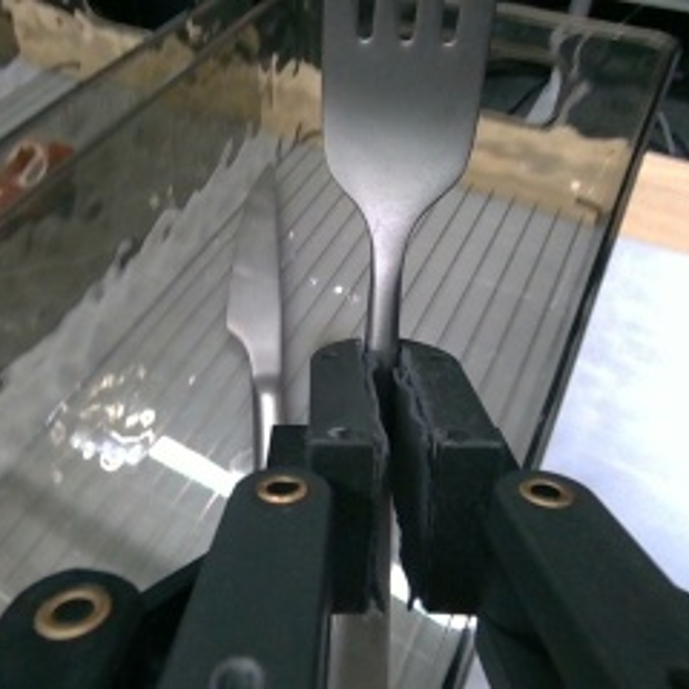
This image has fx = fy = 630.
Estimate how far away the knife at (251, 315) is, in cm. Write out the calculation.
Physical size ≈ 2.0 cm
Opposite edges: (227, 316), (279, 315)
Apparent size = sqrt((279 - 227)^2 + (316 - 315)^2) = 52 px
Distance = focal length * physical size / apparent size = 630 * 2.0 / 52 = 24.2 cm
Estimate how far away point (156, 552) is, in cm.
18.9
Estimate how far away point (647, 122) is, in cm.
19.4
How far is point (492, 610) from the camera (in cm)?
7.2
